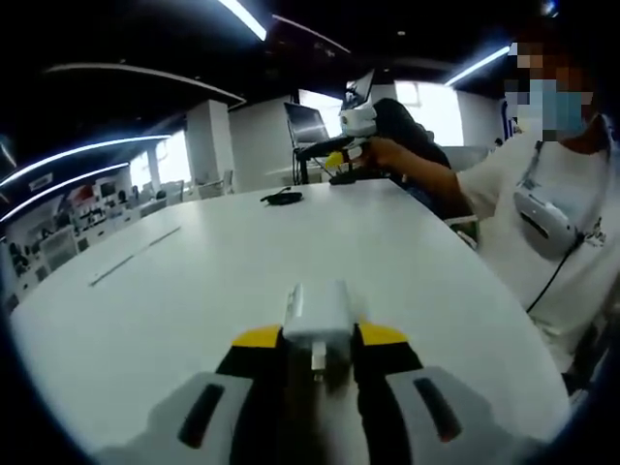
1. As seen in the photo, which lies farther from the camera: the spot at pixel (x=338, y=139) or the spot at pixel (x=299, y=396)?
(A) the spot at pixel (x=338, y=139)
(B) the spot at pixel (x=299, y=396)
A
2. When you look at this photo, can you tell me which of the two, the spot at pixel (x=449, y=118) or the spot at pixel (x=435, y=225), is positioned farther away from the camera that took it?
(A) the spot at pixel (x=449, y=118)
(B) the spot at pixel (x=435, y=225)
A
3. Give me the depth of the spot at pixel (x=461, y=318).
(A) 5.2 cm
(B) 2.5 cm
(C) 10.9 cm
C
4. the depth at the spot at pixel (x=428, y=210)?
(A) 50.1 cm
(B) 33.4 cm
B
5. At what distance from the camera does the spot at pixel (x=339, y=263) appear?
(A) 11.4 cm
(B) 21.3 cm
B
6. What distance is there between the spot at pixel (x=338, y=139) and the spot at pixel (x=339, y=263)?
(A) 62.2 cm
(B) 21.8 cm
(C) 36.9 cm
C
